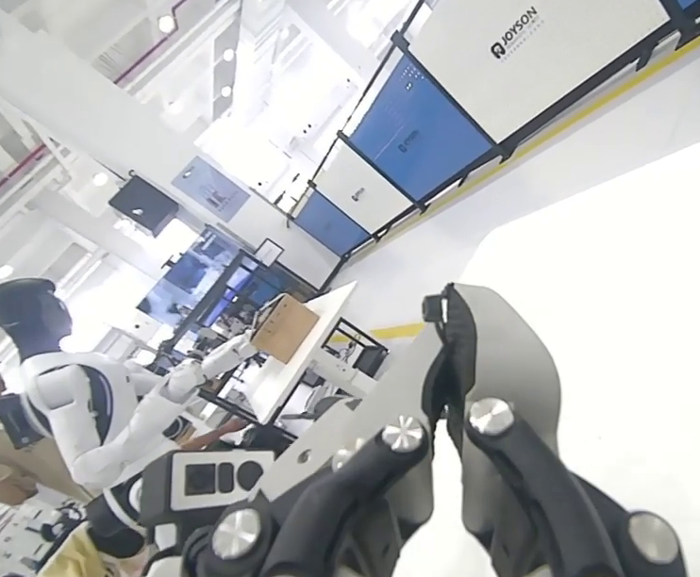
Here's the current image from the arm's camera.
Looking at the spot at pixel [304, 255] and the spot at pixel [618, 436], what sits nearer the lens is the spot at pixel [618, 436].
From the viewpoint of this photo, the spot at pixel [229, 2] is 17.4ft away.
The camera sees the spot at pixel [68, 241] at a depth of 18.1ft.
In camera coordinates, the spot at pixel [290, 144] has a depth of 18.8ft.
